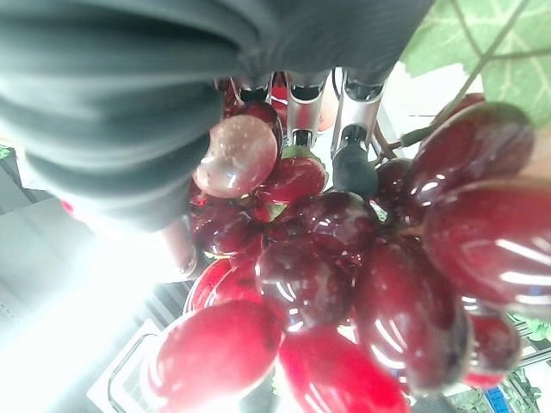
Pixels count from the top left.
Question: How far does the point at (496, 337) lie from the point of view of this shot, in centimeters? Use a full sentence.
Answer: The z-distance from the camera to the point at (496, 337) is 8.4 cm.

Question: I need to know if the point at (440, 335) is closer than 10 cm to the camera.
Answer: Yes

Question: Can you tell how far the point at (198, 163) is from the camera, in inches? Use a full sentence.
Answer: Measured from the camera, the point at (198, 163) is 2.9 in away.

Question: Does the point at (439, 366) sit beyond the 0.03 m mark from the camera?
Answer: Yes

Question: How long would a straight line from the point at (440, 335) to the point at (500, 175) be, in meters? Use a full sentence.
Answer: The 3D distance between the point at (440, 335) and the point at (500, 175) comes to 0.046 m.

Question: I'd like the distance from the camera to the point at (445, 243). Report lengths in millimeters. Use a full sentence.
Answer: In this image, the depth of the point at (445, 243) is roughly 68 mm.

